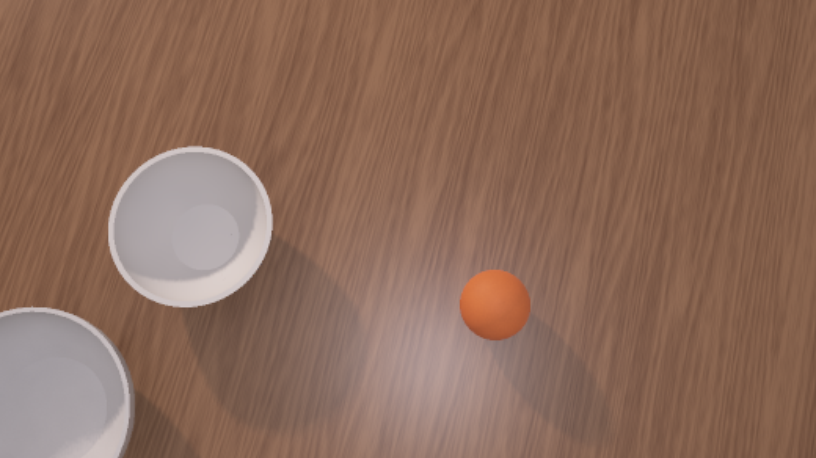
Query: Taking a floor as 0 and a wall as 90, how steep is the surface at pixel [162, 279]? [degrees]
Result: 54°
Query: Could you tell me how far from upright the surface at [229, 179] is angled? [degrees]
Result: 34°
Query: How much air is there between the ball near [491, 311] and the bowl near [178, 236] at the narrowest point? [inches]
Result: 4.4 inches
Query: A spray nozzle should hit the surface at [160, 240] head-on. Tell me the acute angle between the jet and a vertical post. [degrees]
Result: 45°
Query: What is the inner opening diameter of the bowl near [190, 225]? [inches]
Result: 3.4 inches
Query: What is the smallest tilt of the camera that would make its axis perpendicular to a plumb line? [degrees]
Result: 78°
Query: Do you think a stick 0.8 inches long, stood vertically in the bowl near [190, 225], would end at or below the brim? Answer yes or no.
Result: Yes
